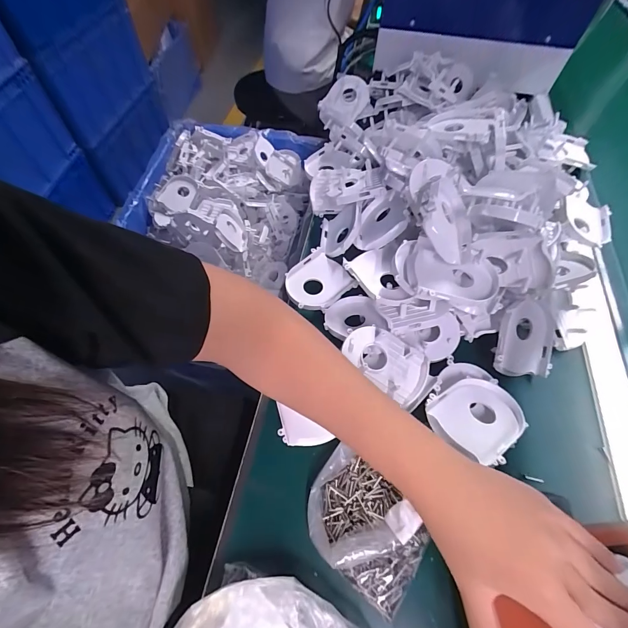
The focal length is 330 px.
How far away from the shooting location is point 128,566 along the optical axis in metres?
0.233

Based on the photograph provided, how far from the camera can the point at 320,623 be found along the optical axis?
9.05 inches

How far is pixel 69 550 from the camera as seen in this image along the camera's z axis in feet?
0.630

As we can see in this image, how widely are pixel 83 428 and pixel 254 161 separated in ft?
2.209

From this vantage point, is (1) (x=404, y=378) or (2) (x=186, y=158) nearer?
(1) (x=404, y=378)

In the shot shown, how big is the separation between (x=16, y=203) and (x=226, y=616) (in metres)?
0.294

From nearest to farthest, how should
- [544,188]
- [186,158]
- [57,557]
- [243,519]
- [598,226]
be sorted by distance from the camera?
1. [57,557]
2. [243,519]
3. [544,188]
4. [598,226]
5. [186,158]

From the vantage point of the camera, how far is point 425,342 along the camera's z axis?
351 mm

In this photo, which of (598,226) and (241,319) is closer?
(241,319)

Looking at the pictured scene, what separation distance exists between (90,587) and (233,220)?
0.507 metres

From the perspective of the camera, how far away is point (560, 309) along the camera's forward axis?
353 mm

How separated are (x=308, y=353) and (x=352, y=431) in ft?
0.222

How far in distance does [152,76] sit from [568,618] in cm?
187.1

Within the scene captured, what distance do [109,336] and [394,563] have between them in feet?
0.901

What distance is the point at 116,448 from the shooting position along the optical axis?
0.213 meters

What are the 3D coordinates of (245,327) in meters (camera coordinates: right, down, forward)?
(-0.054, 0.011, 0.258)

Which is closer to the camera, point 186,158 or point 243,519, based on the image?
point 243,519

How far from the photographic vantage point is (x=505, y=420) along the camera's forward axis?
0.301 meters

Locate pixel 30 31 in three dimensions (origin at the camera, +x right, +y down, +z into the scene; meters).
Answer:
(-0.745, -0.740, 0.858)

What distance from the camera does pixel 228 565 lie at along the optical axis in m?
0.265

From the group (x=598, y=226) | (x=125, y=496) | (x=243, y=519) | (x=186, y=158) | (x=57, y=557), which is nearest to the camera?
(x=57, y=557)

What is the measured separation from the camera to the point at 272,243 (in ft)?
2.223

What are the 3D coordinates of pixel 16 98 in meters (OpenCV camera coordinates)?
(-0.830, -0.601, 0.912)
